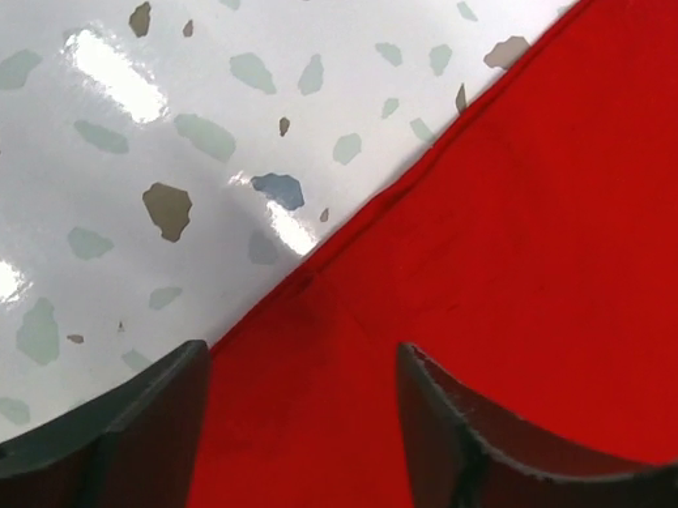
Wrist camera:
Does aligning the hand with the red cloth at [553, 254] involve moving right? Yes
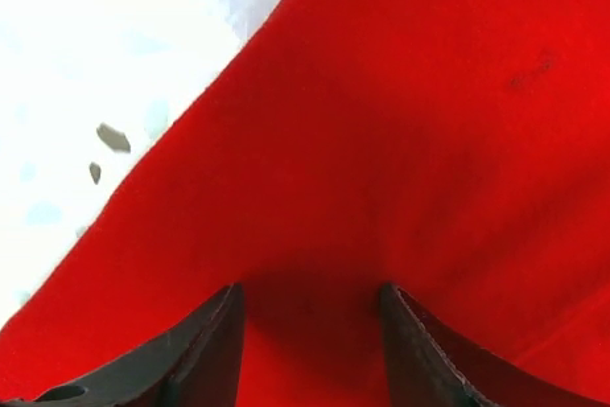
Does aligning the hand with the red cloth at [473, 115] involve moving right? Yes
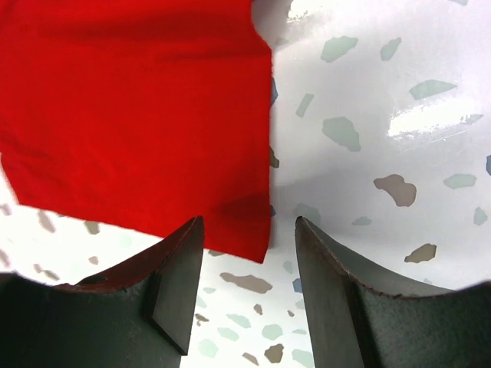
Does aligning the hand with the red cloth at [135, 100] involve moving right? No
